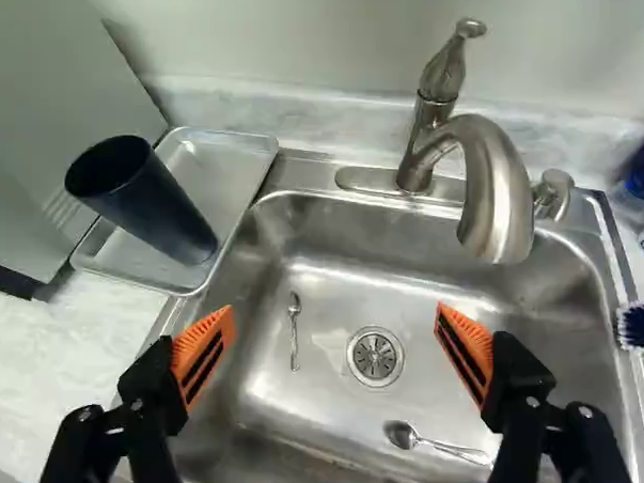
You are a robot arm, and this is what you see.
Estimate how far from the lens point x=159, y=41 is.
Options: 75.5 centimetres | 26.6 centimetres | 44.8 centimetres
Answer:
44.8 centimetres
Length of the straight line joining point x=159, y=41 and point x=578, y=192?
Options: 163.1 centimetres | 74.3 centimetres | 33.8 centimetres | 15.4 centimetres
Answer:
74.3 centimetres
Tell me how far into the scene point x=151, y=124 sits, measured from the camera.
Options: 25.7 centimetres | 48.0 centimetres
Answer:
48.0 centimetres
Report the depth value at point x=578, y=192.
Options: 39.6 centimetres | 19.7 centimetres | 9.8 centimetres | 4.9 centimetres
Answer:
39.6 centimetres
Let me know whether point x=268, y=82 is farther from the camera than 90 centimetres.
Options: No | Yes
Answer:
No
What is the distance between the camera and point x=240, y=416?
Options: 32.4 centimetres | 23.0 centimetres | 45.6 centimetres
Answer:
45.6 centimetres
